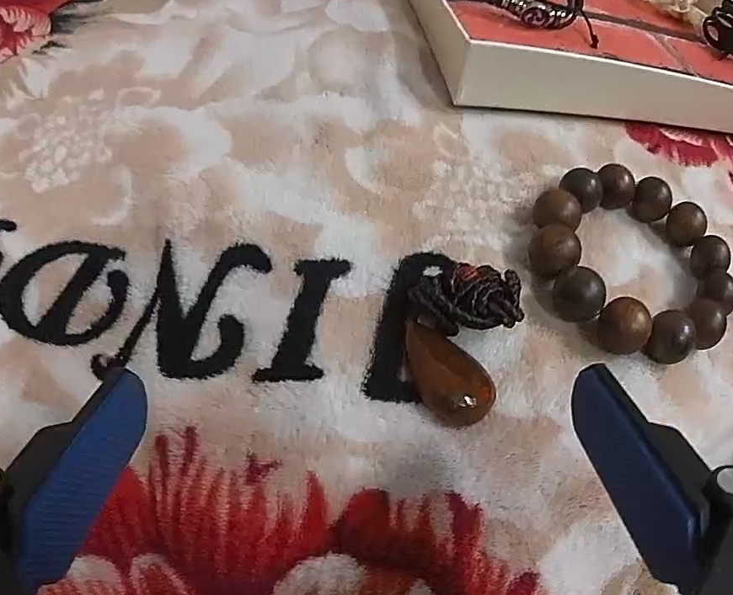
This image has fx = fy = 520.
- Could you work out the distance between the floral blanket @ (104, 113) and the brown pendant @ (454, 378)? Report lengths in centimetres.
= 19.0
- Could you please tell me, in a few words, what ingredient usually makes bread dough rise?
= Yeast
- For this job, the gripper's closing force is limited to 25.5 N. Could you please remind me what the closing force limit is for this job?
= The closing force is limited to 25.5 N.
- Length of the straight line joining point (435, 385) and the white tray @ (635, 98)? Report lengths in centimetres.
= 19.1
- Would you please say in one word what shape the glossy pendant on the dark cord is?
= Teardrop
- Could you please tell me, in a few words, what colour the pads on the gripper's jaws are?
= Dark blue
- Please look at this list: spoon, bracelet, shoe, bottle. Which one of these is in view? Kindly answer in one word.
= Bracelet
